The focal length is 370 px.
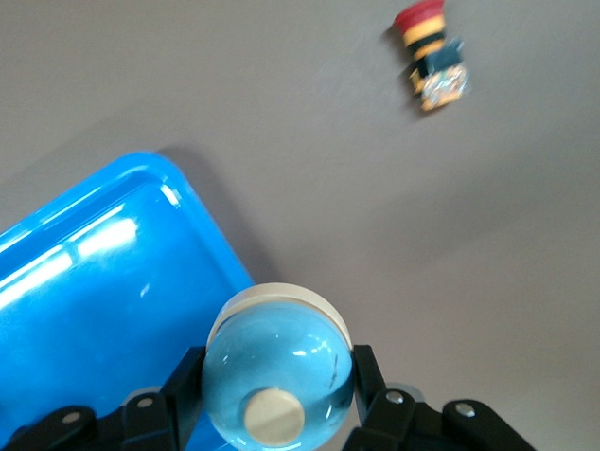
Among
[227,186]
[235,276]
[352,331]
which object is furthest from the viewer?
[352,331]

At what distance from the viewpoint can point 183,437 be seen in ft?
0.397

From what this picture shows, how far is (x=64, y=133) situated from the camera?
12.14 inches

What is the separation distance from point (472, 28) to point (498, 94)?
59 mm

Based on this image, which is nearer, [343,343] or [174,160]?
[343,343]

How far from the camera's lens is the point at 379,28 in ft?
0.992

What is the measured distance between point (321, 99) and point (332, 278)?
0.156 meters

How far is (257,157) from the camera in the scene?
1.034 ft

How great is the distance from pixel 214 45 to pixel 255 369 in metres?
0.273

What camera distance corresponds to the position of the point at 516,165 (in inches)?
12.62

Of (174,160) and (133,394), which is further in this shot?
(133,394)

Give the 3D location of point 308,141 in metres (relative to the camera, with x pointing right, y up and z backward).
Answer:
(0.007, 0.072, -0.314)

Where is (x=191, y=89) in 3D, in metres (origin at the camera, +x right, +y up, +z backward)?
(-0.091, 0.113, -0.306)

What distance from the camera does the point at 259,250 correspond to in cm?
32.6

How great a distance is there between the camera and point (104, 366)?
33.4cm

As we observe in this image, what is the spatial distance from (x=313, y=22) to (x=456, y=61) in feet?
0.389

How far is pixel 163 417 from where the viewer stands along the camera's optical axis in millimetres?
105

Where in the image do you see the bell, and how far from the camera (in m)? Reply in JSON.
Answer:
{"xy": [277, 378], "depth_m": 0.119}
